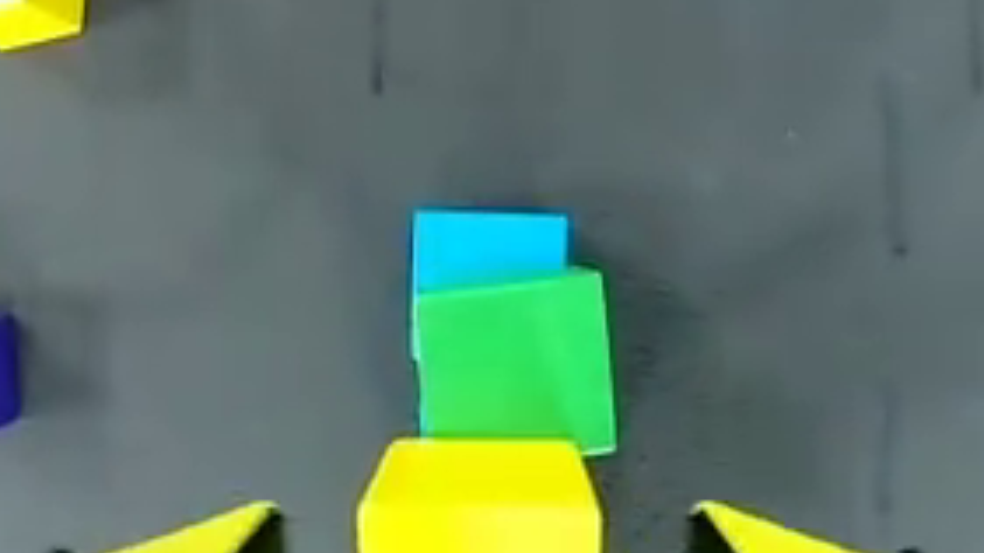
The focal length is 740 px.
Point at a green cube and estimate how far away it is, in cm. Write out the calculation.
Pixel: (516, 365)
Opposite edges: (421, 373), (606, 360)
Span in the image = √((606 − 421)² + (373 − 360)²) = 185 px
Physical span ≈ 2.9 cm
Depth = focal length × physical span ÷ span in the image = 740 × 2.9 ÷ 185 = 11.6 cm
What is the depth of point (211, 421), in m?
0.172
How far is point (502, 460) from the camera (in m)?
0.103
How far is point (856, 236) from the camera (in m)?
0.170
